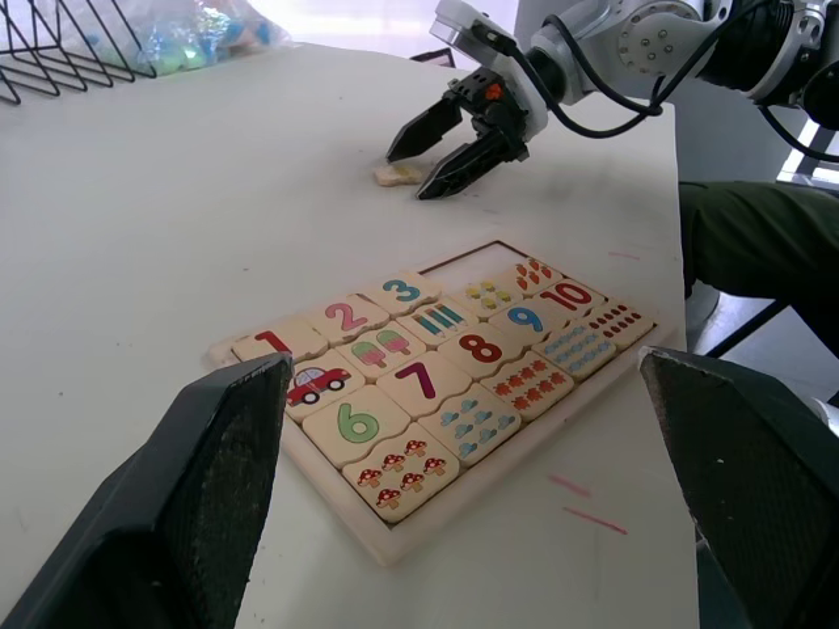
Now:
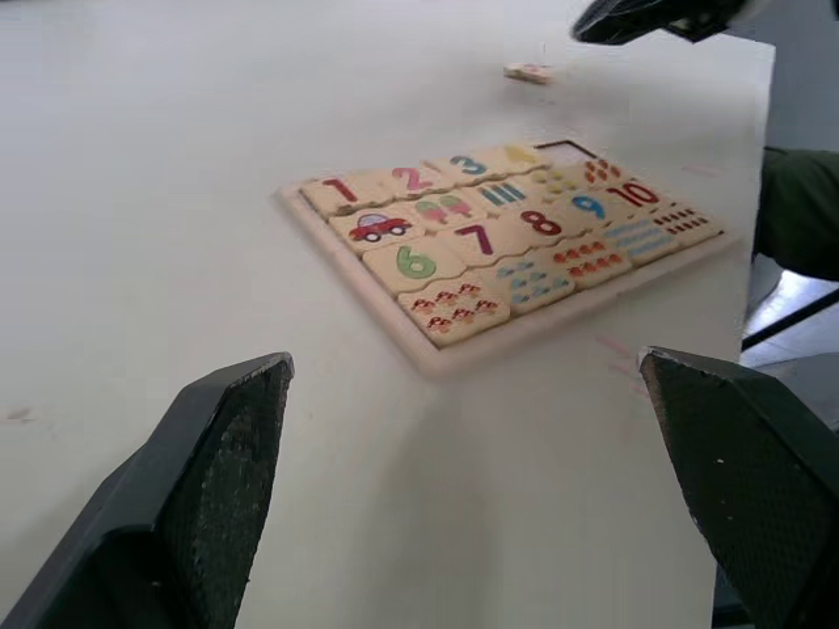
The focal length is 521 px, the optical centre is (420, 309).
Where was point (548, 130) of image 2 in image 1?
[476, 231]
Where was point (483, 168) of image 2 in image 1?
[416, 291]
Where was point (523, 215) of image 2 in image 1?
[462, 342]
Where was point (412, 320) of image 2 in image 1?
[360, 496]
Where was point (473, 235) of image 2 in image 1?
[414, 376]
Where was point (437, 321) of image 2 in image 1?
[385, 495]
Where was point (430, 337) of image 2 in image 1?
[381, 515]
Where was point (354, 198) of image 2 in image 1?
[288, 352]
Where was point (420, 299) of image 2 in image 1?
[365, 469]
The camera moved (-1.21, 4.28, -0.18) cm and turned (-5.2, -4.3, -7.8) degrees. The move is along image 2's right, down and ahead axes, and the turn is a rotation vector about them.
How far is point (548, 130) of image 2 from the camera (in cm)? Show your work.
Same point in image 1: (476, 231)
Lens distortion: small
Corrected for the turn = (476, 231) rotated by (5.2, 4.3, 7.8) degrees = (531, 192)
Disparity in y = 192 - 130 = 62 px
Pixels from centre = 192 - 309 = -117 px
Depth = (focal length * move down - pixels from centre * move ahead) / disparity = (521 * 4.28 - (-117) * (-0.18)) / 62 = (2229.88 - 21.06) / 62 = 2208.82 / 62 = 35.6 cm
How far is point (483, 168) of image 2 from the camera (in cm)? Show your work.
Same point in image 1: (416, 291)
Lens distortion: small
Corrected for the turn = (416, 291) rotated by (5.2, 4.3, 7.8) degrees = (461, 246)
Disparity in y = 246 - 168 = 78 px
Pixels from centre = 246 - 309 = -63 px
Depth = (focal length * move down - pixels from centre * move ahead) / disparity = (521 * 4.28 - (-63) * (-0.18)) / 78 = (2229.88 - 11.34) / 78 = 2218.54 / 78 = 28.4 cm
